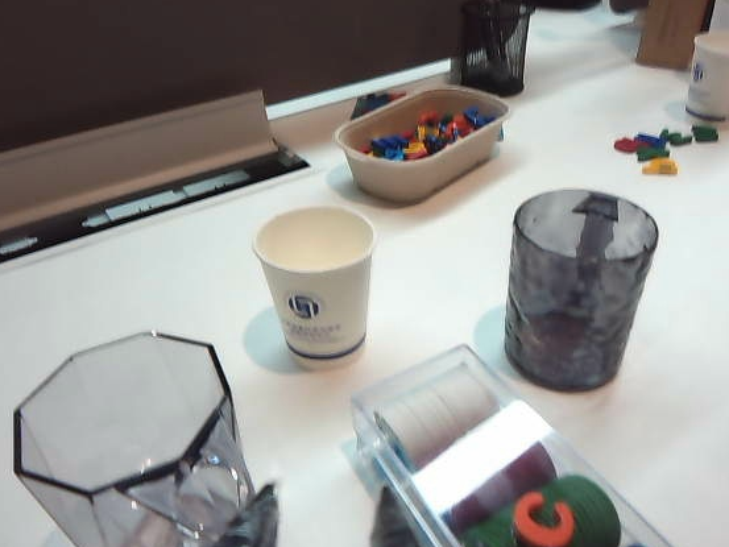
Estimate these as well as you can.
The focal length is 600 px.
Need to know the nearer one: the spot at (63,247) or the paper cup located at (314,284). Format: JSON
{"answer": "paper cup located at (314,284)"}
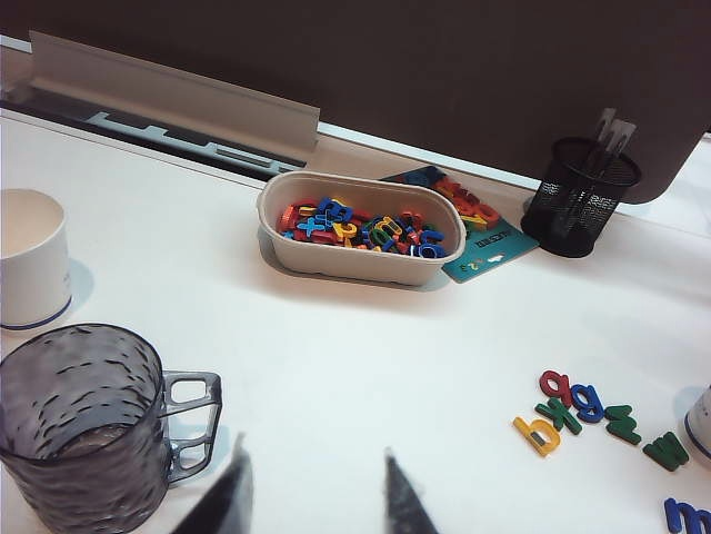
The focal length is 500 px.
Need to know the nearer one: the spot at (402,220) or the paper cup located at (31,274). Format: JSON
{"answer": "paper cup located at (31,274)"}
